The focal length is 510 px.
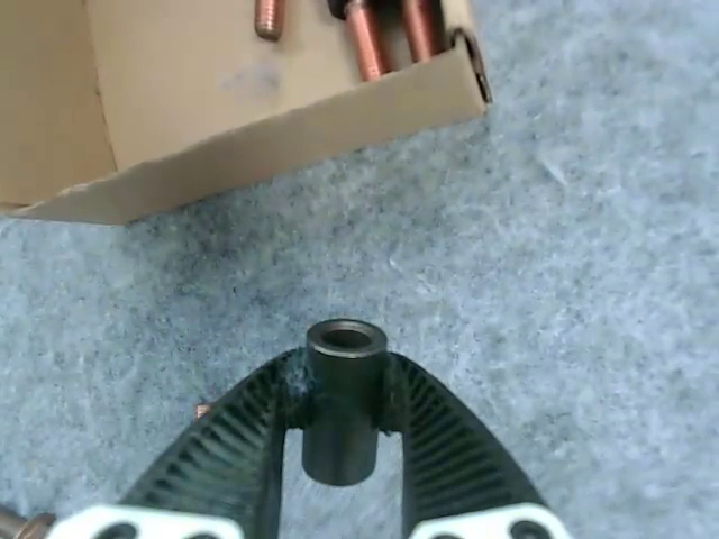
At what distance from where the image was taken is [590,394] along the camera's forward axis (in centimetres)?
14.8

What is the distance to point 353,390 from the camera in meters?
0.110

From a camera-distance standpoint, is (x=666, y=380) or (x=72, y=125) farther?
(x=72, y=125)

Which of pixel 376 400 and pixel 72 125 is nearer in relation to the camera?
pixel 376 400

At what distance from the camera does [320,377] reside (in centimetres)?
11.0

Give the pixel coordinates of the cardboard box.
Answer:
[225, 124]

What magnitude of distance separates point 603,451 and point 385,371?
7.6cm

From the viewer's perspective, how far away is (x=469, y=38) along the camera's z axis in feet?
0.365

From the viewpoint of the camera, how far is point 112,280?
20.6 centimetres

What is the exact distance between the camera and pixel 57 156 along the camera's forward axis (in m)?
0.178

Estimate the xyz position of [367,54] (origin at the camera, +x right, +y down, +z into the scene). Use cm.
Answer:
(-0.1, -6.6, 15.6)

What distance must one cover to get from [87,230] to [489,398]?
17.2 cm

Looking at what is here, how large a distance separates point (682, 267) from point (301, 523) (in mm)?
147

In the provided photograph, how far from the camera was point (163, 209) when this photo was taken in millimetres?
192

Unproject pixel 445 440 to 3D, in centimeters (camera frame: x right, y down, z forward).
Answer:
(1.4, 3.2, 9.5)

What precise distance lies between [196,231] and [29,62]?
0.261 feet

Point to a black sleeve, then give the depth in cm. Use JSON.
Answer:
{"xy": [343, 393], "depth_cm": 11.0}

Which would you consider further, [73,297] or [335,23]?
[73,297]

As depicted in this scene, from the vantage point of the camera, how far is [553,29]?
150 mm
